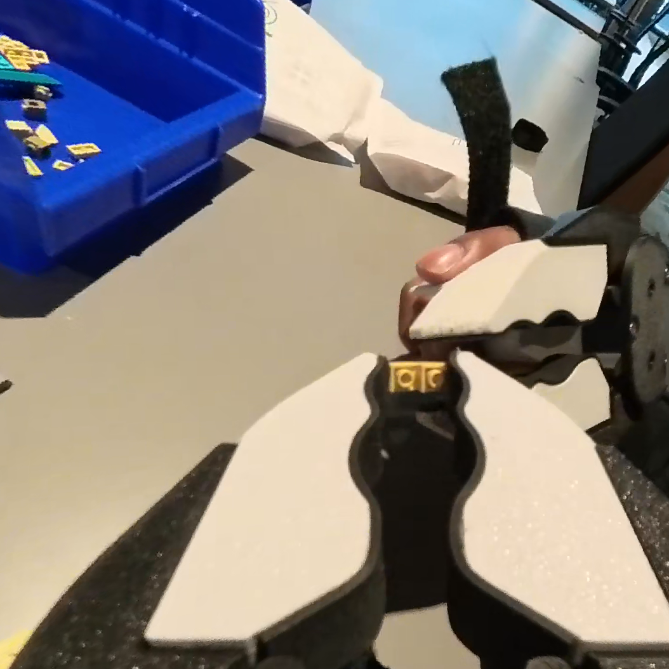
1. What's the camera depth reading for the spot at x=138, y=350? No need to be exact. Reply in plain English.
Somewhere near 11 inches.
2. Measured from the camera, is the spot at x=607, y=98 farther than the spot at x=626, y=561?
yes
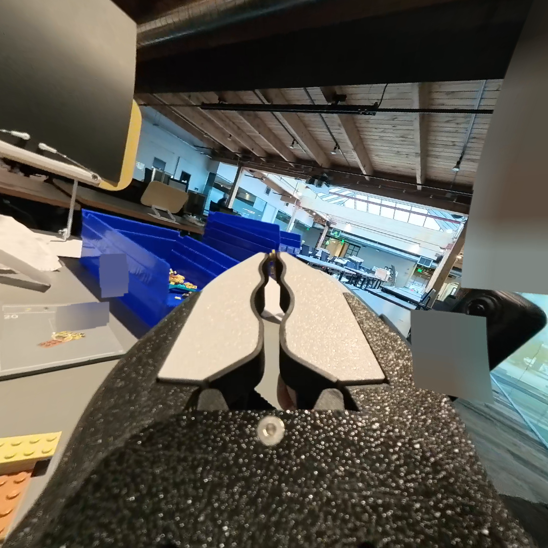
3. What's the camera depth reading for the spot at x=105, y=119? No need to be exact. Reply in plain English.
Somewhere near 20 inches.
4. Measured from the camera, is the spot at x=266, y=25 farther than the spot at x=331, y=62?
yes
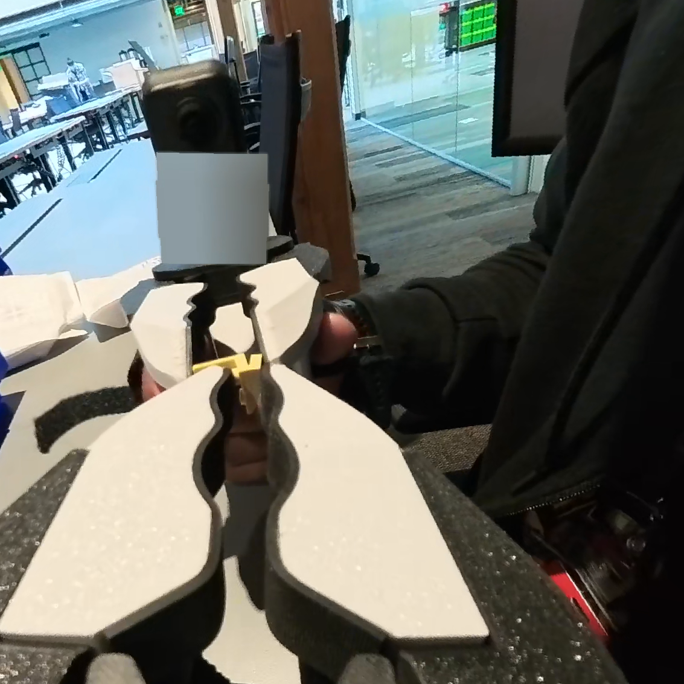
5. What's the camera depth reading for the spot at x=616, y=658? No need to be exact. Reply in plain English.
Somewhere near 8 inches.
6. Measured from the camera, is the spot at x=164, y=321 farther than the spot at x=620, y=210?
no
